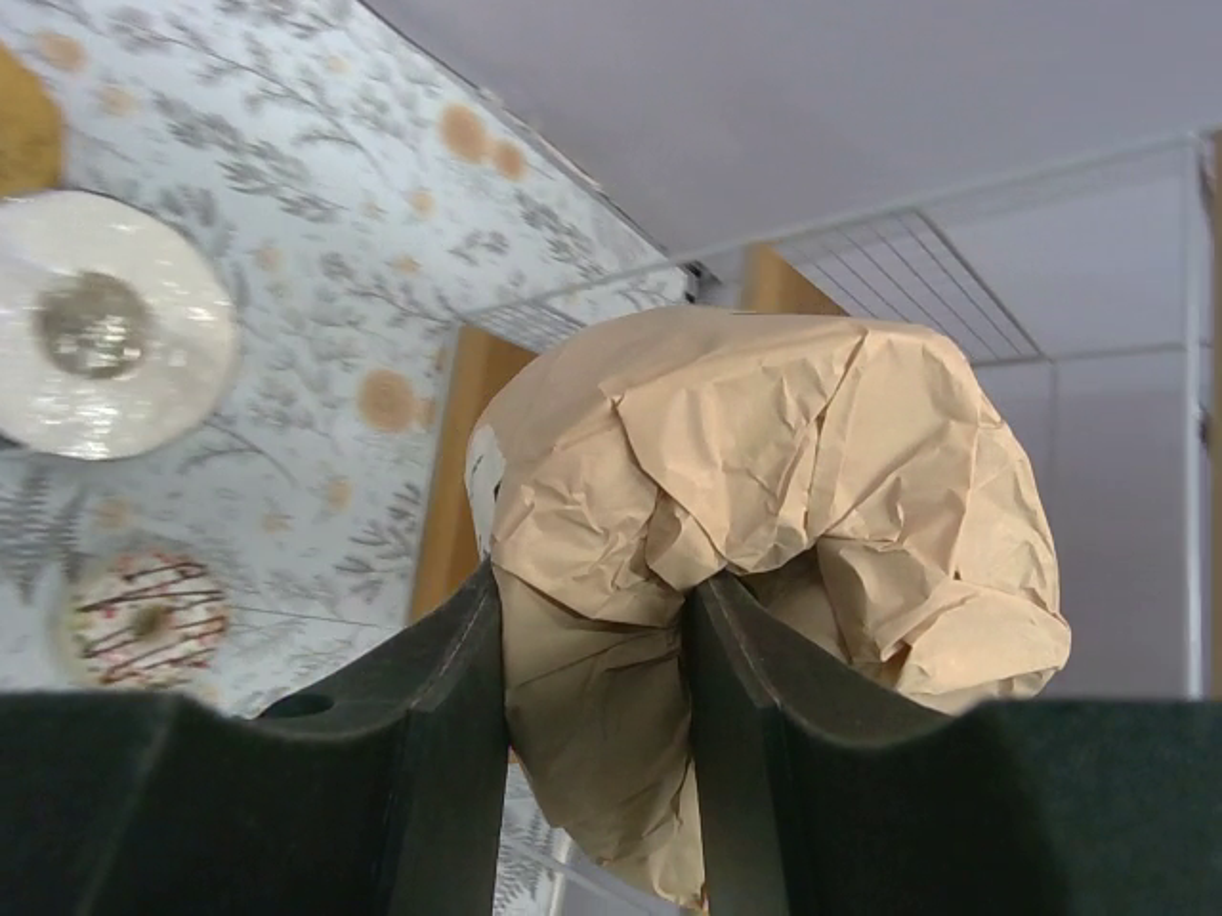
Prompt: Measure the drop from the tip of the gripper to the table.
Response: about 32.7 centimeters

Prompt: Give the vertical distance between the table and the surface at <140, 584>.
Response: about 3.0 centimeters

